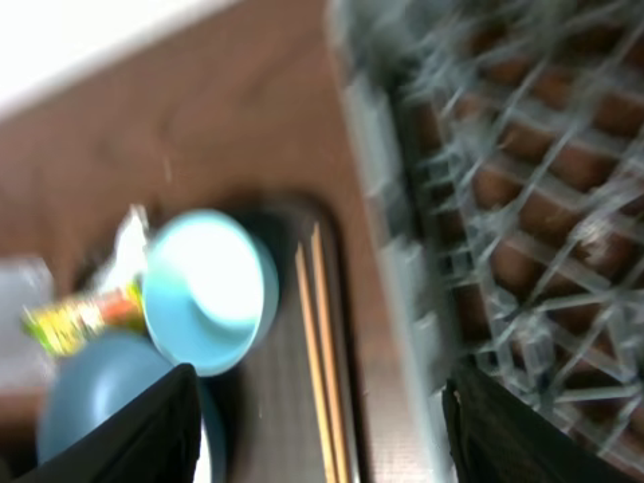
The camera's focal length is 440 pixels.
Prompt: From the tips of the fingers, how far forward along the approach axis is the light-blue bowl seen at [209, 279] in centimeters? Round it.
Response: roughly 27 centimeters

Prompt: Looking at the gripper, is the light-blue bowl seen at [209, 279] off to its left or its right?
Response: left

